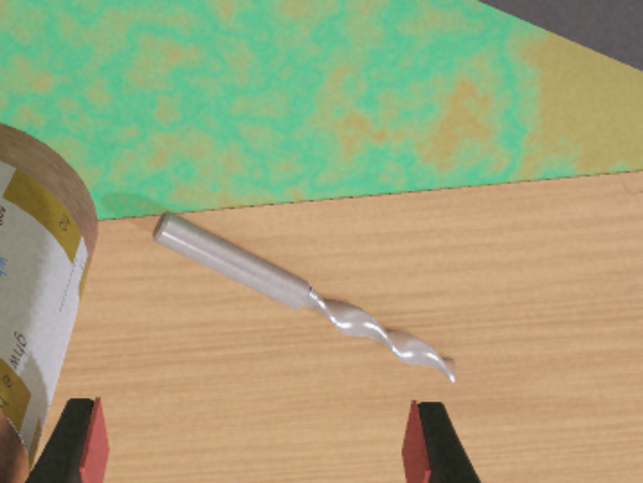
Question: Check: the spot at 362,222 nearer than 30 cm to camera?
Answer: yes

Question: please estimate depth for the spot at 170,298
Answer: That's 21.2 cm.

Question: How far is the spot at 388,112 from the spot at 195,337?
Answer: About 9.0 cm apart.

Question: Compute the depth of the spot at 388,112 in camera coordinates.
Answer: Maybe 18.1 cm.

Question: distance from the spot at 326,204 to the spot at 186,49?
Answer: My estimate is 5.4 cm.

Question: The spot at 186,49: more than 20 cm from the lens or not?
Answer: no

